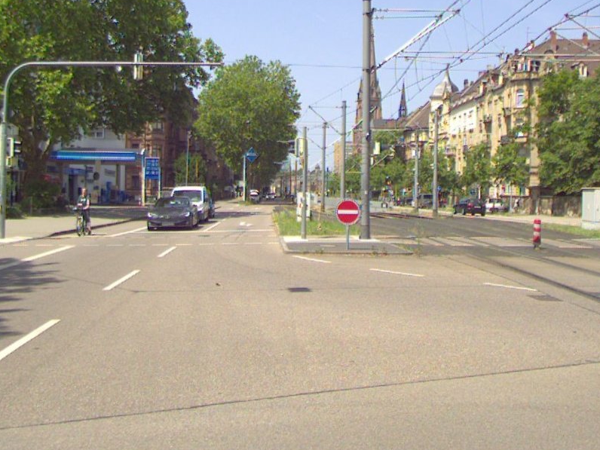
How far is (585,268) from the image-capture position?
48.8 feet

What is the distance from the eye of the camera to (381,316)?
898 centimetres

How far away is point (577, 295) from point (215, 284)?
5.47 m

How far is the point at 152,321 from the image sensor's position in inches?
347

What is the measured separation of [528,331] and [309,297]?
3.35 metres

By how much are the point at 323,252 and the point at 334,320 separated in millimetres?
8727

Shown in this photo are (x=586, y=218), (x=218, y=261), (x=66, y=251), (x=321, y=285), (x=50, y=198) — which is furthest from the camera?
(x=50, y=198)

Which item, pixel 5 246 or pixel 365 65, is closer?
pixel 5 246

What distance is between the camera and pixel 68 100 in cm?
4053

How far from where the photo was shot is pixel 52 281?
41.3 feet

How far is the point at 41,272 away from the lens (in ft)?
45.1

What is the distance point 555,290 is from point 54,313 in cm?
740

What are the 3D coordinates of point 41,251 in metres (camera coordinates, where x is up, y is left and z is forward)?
(-0.62, 6.41, 18.11)

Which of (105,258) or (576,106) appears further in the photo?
(576,106)

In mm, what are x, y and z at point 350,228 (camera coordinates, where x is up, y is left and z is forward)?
(-123, -1701, 25988)

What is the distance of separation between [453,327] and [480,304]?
176 cm

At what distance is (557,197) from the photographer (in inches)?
2609

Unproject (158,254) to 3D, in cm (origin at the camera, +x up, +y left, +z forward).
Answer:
(-65, 329, 1707)

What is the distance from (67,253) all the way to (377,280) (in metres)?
8.25

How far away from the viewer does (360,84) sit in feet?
78.4

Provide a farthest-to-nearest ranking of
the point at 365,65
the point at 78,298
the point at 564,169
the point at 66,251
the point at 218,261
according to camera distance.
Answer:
the point at 564,169 > the point at 365,65 > the point at 66,251 > the point at 218,261 > the point at 78,298

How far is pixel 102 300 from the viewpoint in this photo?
34.4ft

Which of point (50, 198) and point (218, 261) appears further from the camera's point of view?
point (50, 198)
